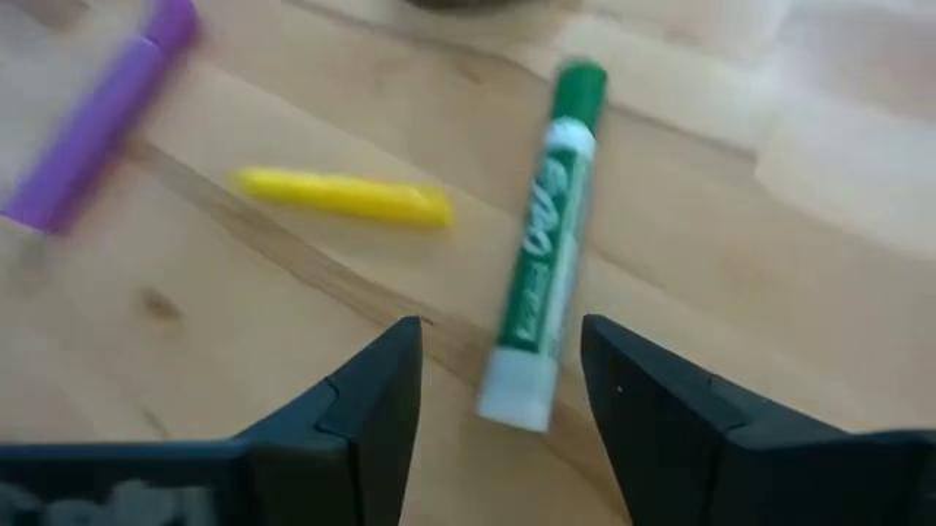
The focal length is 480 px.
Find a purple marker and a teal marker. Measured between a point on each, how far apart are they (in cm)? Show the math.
Purple marker: pixel (40, 206), depth ≈ 18.3 cm
Teal marker: pixel (518, 389), depth ≈ 12.2 cm
Offset across the image ≈ 18.6 cm
Depth offset = 18.3 - 12.2 = 6.1 cm
Distance = √(offset across the image² + depth offset²) = √(18.6² + 6.1²) = 19.6 cm
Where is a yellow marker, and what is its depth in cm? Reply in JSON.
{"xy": [388, 202], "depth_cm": 16.0}
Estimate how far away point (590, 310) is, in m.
0.144
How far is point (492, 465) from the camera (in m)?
0.132
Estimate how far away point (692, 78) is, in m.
0.168
